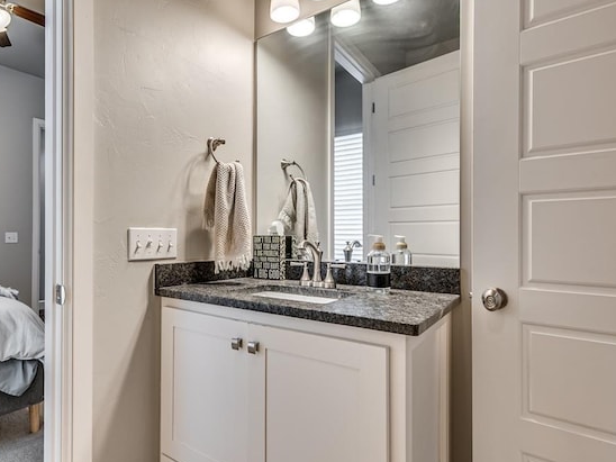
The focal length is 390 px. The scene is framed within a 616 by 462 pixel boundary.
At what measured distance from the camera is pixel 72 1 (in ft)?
3.97

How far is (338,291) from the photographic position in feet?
4.70

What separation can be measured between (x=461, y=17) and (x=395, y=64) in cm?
27

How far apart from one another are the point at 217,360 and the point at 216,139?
904 millimetres

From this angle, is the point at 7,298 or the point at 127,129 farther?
the point at 7,298

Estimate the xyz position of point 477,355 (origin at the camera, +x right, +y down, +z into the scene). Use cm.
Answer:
(51, 38, 120)

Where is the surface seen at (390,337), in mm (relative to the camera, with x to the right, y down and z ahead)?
(190, 247, 908)

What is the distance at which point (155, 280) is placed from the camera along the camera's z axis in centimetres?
141

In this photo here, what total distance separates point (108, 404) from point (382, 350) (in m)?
0.98

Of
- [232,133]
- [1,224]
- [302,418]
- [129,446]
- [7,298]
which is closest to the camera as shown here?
[302,418]

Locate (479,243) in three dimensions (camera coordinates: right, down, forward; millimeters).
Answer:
(522, 39, 1223)

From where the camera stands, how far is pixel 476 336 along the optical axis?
121cm

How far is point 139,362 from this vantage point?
1.38 metres

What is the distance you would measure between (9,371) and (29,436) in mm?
422

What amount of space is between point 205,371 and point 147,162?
764 mm

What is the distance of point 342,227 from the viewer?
1664 mm

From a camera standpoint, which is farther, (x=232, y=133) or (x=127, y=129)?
(x=232, y=133)

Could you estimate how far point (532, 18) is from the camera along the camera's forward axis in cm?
115

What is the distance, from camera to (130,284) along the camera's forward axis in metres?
1.34

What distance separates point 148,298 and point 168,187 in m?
0.42

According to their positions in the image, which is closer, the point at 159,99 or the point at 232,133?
the point at 159,99

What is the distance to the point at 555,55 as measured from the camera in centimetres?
110

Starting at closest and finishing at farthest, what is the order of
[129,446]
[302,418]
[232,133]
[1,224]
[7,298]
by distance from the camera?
[302,418]
[129,446]
[232,133]
[7,298]
[1,224]
